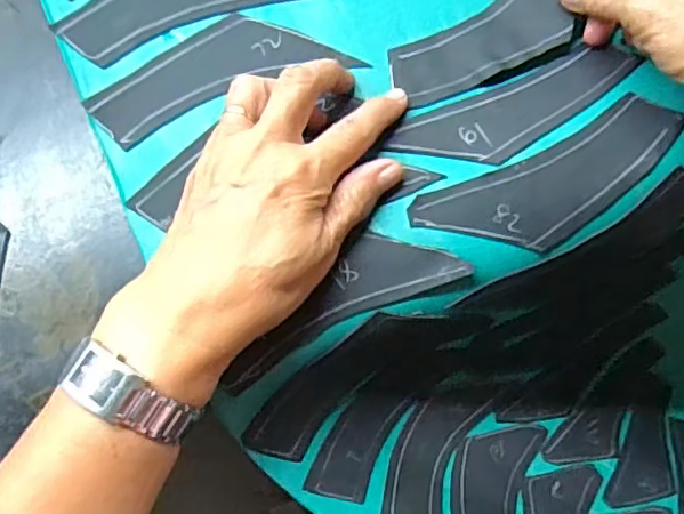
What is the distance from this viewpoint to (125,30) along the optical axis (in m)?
0.352

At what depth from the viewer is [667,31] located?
0.278m

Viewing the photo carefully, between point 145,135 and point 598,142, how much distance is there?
232mm

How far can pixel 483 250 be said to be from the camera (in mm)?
318

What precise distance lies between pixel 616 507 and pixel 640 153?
22.9cm

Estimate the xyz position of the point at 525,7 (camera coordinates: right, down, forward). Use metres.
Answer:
(0.098, -0.132, 0.343)

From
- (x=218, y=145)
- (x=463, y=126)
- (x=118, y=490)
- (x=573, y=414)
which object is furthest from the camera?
(x=573, y=414)

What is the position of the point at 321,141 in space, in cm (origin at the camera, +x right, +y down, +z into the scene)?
(-0.9, -5.3, 29.8)

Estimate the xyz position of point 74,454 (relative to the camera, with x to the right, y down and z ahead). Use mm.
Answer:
(-103, 76, 254)

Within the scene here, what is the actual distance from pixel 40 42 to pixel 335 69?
158mm

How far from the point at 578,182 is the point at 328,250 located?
0.130 m

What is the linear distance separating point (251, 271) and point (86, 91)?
149 mm

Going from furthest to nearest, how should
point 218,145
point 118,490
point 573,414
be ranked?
1. point 573,414
2. point 218,145
3. point 118,490

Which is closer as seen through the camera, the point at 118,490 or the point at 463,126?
the point at 118,490

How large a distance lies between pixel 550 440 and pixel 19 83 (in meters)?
0.381

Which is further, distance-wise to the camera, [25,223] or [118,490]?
[25,223]

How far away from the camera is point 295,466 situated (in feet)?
1.107

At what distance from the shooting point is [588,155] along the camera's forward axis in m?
0.321

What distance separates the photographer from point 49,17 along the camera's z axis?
13.65 inches

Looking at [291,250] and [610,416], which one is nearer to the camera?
[291,250]

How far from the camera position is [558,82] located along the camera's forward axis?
340 mm

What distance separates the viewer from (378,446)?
0.363 m

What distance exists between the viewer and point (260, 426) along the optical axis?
32.9 centimetres
